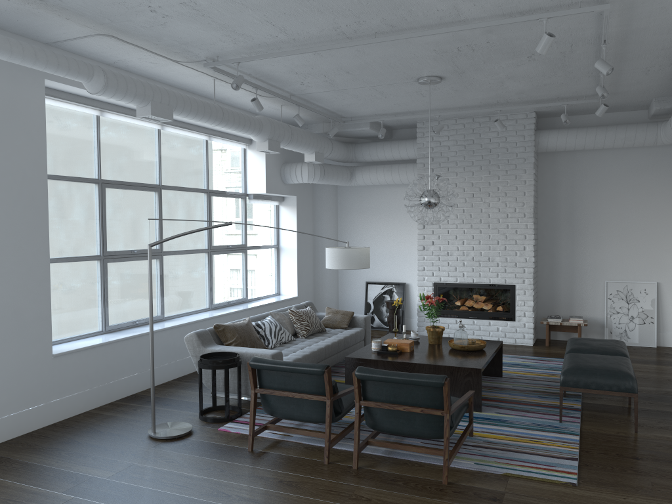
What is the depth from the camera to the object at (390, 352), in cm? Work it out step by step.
Edges: (377, 351), (400, 353)
Real size across the view: about 23.9 cm
Apparent size = sqrt((400 - 377)^2 + (353 - 351)^2) = 23 px
Focal length: about 580 px
Depth = focal length * real size / apparent size = 580 * 23.9 / 23 = 602.7 cm
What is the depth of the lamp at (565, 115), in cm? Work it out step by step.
Edges: (564, 106), (569, 123)
Real size across the view: about 22.5 cm
Apparent size = sqrt((569 - 564)^2 + (123 - 106)^2) = 18 px
Depth = focal length * real size / apparent size = 580 * 22.5 / 18 = 725.0 cm
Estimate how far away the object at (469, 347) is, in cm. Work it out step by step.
Edges: (448, 343), (486, 345)
Real size across the view: about 38.9 cm
Apparent size = sqrt((486 - 448)^2 + (345 - 343)^2) = 38 px
Depth = focal length * real size / apparent size = 580 * 38.9 / 38 = 593.7 cm
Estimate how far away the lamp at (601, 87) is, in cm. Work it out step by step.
Edges: (599, 75), (606, 98)
Real size across the view: about 23.2 cm
Apparent size = sqrt((606 - 599)^2 + (98 - 75)^2) = 24 px
Depth = focal length * real size / apparent size = 580 * 23.2 / 24 = 560.7 cm
